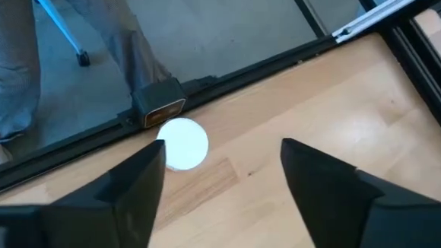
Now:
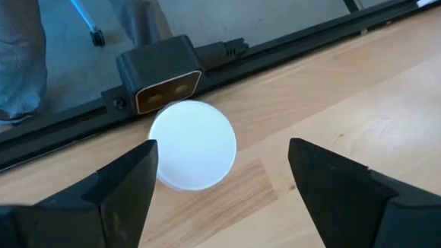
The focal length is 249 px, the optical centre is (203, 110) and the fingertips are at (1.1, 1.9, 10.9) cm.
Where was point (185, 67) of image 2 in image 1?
[175, 97]
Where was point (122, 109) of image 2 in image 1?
[132, 124]
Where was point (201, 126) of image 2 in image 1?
[187, 134]
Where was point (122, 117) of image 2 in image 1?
[133, 130]
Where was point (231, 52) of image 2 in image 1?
[203, 84]
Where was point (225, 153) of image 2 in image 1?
[200, 152]
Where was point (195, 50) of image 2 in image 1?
[181, 85]
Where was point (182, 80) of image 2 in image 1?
[174, 104]
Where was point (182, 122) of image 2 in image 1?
[173, 132]
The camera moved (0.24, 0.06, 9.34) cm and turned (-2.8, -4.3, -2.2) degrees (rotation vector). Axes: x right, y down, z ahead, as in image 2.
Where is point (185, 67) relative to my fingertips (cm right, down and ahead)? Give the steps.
Same point in image 1: (175, 97)
Lens distortion: small
Without the rotation = (175, 97) rotated by (2.8, 4.3, 2.2) degrees = (194, 84)
Shift in y = 84 - 67 = 17 px
Pixels from centre = 84 - 110 = -26 px
Depth = (focal length * move down - pixels from centre * move ahead) / shift = (249 * 0.06 - (-26) * 9.34) / 17 = (14.94 - (-242.84)) / 17 = 257.78 / 17 = 15.2 cm
Right of the camera = (x - centre x) * depth / focal length = (185 - 203) * 15.2 / 249 = -1.1 cm
Down from the camera = (y - centre y) * depth / focal length = (67 - 110) * 15.2 / 249 = -2.6 cm
From the fingertips = (right, down, depth) - fingertips = (-1.1, -2.6, 15.2) - (1.1, 1.9, 10.9) = (-2.2, -4.5, 4.3) cm
If I closed now, would that point be between the fingertips? no
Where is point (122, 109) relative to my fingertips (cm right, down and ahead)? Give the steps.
Same point in image 1: (132, 124)
Lens distortion: small
Without the rotation = (132, 124) rotated by (2.8, 4.3, 2.2) degrees = (152, 109)
Shift in x = 152 - 122 = 30 px
Pixels from centre = 152 - 203 = -51 px
Depth = (focal length * move right - pixels from centre * move ahead) / shift = (249 * 0.24 - (-51) * 9.34) / 30 = (59.76 - (-476.34)) / 30 = 536.1 / 30 = 17.9 cm
Right of the camera = (x - centre x) * depth / focal length = (122 - 203) * 17.9 / 249 = -5.8 cm
Down from the camera = (y - centre y) * depth / focal length = (109 - 110) * 17.9 / 249 = -0.1 cm
From the fingertips = (right, down, depth) - fingertips = (-5.8, -0.1, 17.9) - (1.1, 1.9, 10.9) = (-6.9, -2.0, 7.0) cm
If I closed now, would that point be between the fingertips? no
